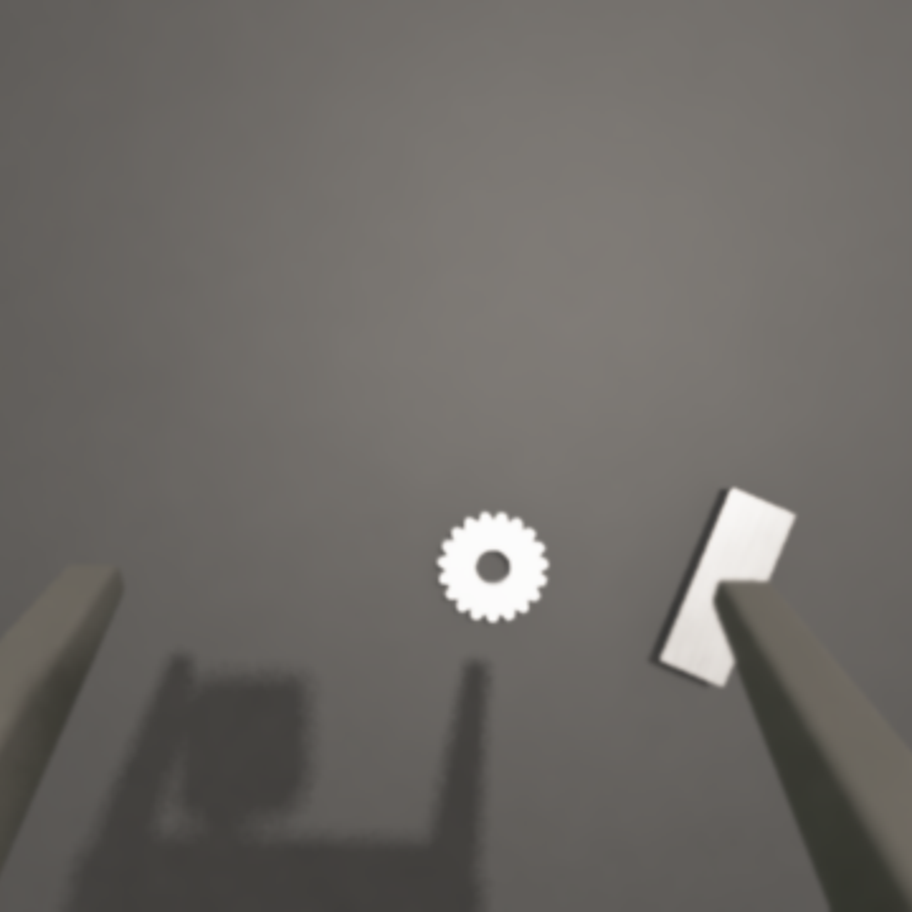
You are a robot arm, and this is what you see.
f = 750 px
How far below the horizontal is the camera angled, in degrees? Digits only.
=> 88
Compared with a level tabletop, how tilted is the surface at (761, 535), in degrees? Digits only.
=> 0
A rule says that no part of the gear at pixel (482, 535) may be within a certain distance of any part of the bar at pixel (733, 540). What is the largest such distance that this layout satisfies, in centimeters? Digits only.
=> 4.6
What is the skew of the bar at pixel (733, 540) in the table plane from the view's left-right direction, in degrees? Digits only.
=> 67
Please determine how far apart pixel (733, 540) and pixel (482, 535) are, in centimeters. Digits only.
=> 8.6
